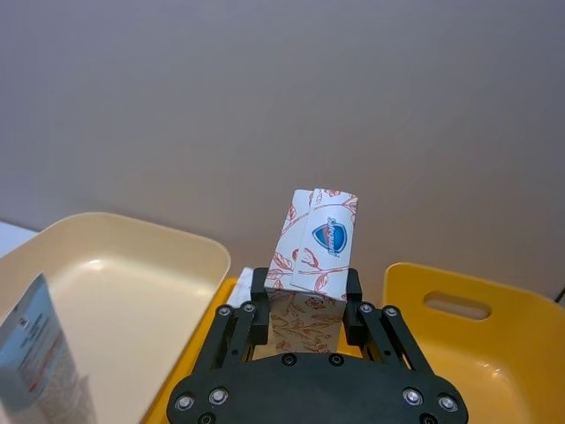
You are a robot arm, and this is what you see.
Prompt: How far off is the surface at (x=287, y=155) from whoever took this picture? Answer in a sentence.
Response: Looking through the camera, the surface at (x=287, y=155) is about 38.9 cm away.

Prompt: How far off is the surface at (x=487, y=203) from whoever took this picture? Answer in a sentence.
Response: Looking through the camera, the surface at (x=487, y=203) is about 35.9 cm away.

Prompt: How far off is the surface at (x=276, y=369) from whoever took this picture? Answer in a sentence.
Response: Looking through the camera, the surface at (x=276, y=369) is about 11.7 cm away.

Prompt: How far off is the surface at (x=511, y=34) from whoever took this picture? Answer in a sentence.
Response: Looking through the camera, the surface at (x=511, y=34) is about 28.6 cm away.

